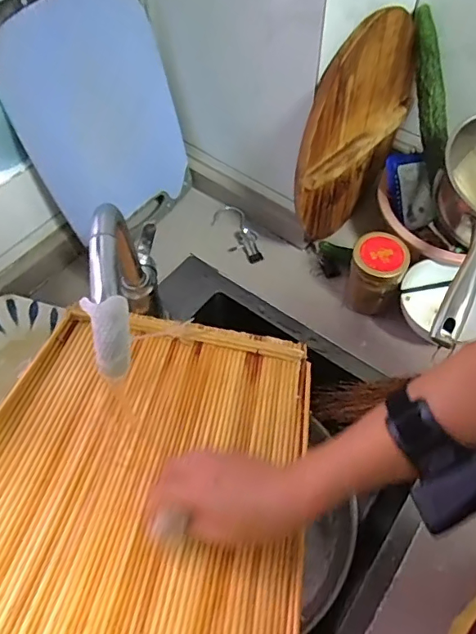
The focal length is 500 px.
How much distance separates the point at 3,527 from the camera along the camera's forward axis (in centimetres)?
47.4

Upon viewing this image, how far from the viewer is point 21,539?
0.471 meters

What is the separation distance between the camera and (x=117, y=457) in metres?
0.527

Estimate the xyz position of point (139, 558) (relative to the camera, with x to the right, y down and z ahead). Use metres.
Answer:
(-0.085, 0.211, 0.472)

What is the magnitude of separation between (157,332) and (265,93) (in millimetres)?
330

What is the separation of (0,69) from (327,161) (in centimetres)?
36.4

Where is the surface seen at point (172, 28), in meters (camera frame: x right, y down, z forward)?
(-0.079, -0.356, 0.600)

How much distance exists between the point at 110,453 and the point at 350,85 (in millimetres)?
478

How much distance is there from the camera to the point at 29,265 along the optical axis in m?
0.702

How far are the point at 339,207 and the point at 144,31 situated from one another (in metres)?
0.342

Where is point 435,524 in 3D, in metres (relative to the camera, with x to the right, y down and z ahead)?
(0.141, 0.147, 0.360)

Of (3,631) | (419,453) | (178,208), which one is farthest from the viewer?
(178,208)

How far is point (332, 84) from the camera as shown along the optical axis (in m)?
0.516

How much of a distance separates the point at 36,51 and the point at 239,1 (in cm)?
22.5

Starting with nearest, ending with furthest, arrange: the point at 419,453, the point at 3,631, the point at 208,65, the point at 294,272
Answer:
1. the point at 419,453
2. the point at 3,631
3. the point at 208,65
4. the point at 294,272

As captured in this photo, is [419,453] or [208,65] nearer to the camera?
[419,453]

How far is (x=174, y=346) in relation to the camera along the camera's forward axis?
60.8cm

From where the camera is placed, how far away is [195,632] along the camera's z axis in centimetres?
44.5

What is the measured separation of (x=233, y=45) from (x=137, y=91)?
14.8cm

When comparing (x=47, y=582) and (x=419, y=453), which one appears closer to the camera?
(x=419, y=453)

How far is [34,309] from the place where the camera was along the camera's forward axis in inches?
26.82

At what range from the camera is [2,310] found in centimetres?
68.0
